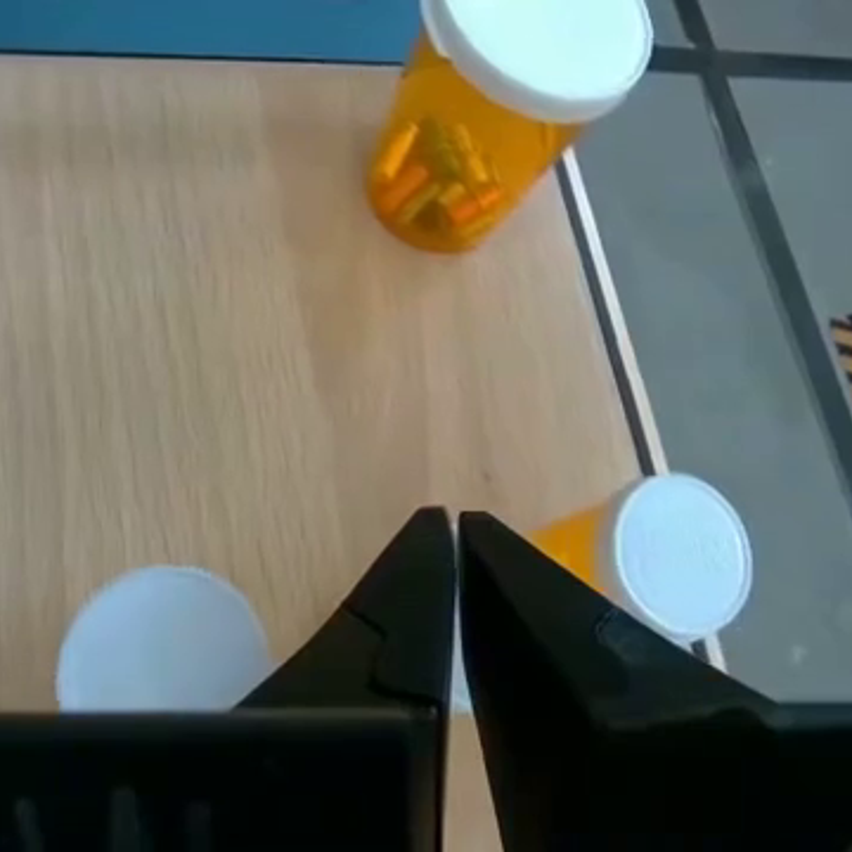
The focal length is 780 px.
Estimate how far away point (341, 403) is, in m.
0.182
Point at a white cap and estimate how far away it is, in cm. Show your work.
Position in the image: (554, 55)
Opposite edges: (453, 61), (647, 61)
Size in pixels = 647 - 453 = 194 px
Physical size ≈ 3.8 cm
Distance = focal length · physical size / size in pixels = 780 · 3.8 / 194 = 15.3 cm
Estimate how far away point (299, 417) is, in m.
0.178
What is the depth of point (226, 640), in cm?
10.0
